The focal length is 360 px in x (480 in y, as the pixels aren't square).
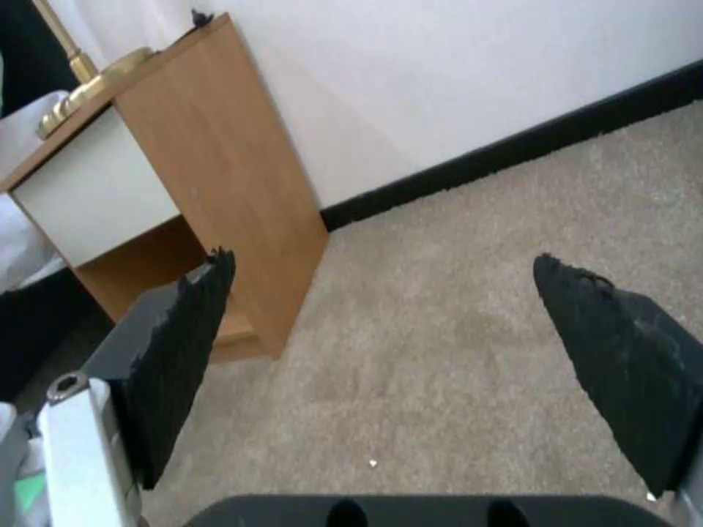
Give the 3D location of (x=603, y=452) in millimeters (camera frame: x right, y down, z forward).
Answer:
(248, 141, 348)

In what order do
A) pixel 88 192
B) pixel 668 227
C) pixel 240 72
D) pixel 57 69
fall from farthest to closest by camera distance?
pixel 57 69 > pixel 240 72 > pixel 88 192 > pixel 668 227

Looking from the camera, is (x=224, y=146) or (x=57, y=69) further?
(x=57, y=69)

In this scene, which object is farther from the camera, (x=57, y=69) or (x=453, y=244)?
(x=57, y=69)

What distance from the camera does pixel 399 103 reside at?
0.72 m

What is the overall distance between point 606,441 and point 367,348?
338mm

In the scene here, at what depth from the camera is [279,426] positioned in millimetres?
589

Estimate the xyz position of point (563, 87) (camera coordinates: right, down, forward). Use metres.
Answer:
(0.375, -0.233, 0.628)

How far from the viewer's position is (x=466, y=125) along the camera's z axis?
0.71 m

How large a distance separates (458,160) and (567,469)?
19.80 inches

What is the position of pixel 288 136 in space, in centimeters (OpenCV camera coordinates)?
(-14.8, -22.2, 83.5)

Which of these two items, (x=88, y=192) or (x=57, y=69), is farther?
(x=57, y=69)

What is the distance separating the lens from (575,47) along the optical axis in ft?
1.95

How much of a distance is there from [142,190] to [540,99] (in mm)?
703

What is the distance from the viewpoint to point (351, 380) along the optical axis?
1.886 feet

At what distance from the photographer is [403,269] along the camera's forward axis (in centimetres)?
68.7

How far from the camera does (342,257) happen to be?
32.58 inches

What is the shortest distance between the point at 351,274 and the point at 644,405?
2.259ft

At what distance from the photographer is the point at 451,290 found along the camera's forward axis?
59.0 centimetres

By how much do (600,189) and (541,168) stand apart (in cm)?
12.0

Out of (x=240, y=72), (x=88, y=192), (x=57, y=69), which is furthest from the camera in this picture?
(x=57, y=69)

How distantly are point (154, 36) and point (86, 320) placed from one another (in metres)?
0.59

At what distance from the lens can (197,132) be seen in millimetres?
619
